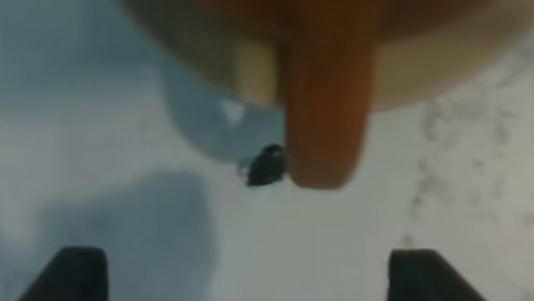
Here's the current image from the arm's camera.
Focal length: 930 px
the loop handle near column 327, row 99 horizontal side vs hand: right
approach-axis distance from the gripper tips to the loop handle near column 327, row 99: 1.2 inches
